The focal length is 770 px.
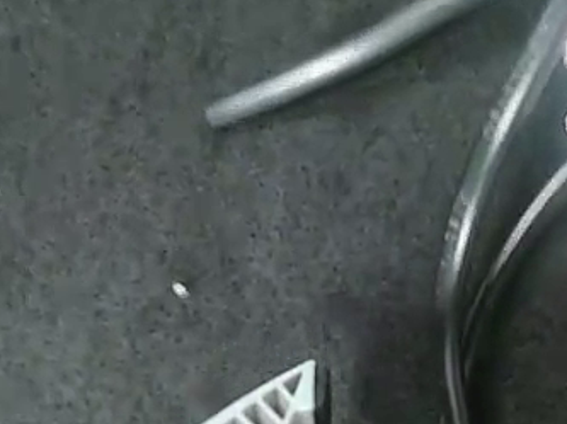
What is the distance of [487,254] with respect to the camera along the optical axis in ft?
0.413

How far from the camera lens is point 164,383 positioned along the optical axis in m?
0.142

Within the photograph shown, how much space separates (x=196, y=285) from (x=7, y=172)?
0.132 feet

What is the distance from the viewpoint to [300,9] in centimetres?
13.3

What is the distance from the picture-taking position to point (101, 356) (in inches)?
5.70

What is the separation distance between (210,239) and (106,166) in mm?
23

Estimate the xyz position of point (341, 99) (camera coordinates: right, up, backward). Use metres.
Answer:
(0.010, 0.019, -0.132)

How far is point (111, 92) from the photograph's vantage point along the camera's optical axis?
142 mm

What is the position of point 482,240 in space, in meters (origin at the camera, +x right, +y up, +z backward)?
(0.033, -0.005, -0.126)

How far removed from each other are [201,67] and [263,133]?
1.6cm

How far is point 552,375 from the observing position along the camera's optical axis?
0.410 ft

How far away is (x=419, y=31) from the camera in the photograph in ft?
0.417

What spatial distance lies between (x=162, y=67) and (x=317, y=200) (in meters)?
0.036

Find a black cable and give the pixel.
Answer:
(453, 275)

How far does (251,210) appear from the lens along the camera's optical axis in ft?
0.449
